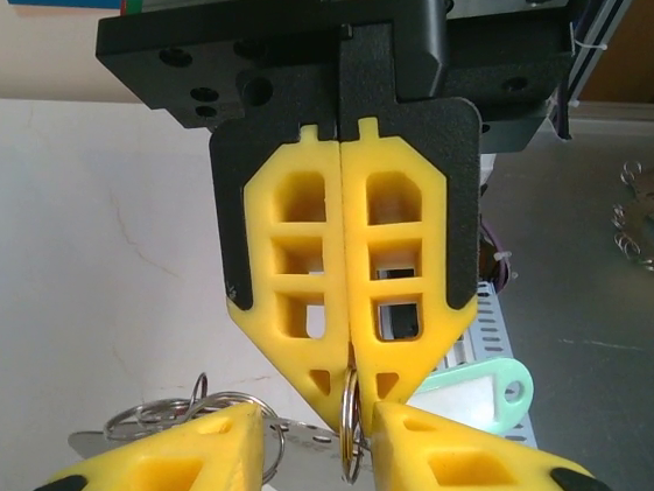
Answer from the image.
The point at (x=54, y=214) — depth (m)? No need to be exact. 0.54 m
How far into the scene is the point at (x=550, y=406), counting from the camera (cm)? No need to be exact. 43 cm
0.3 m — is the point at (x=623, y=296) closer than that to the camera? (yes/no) no
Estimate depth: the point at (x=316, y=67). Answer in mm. 91 mm
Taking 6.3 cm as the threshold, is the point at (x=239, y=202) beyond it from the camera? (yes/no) yes
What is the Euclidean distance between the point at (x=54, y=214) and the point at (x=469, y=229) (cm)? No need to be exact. 58 cm
